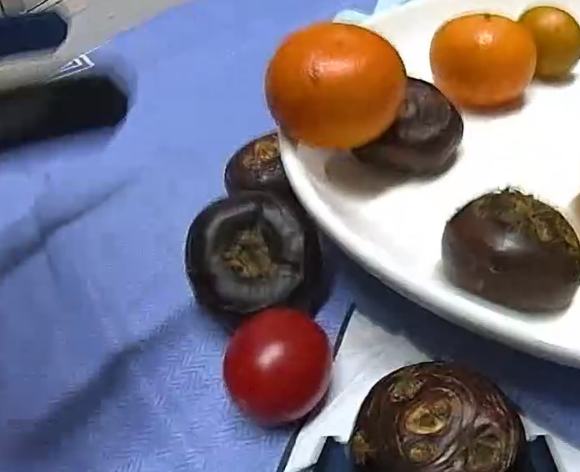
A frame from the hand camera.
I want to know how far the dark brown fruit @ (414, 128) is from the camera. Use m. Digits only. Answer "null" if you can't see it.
0.174
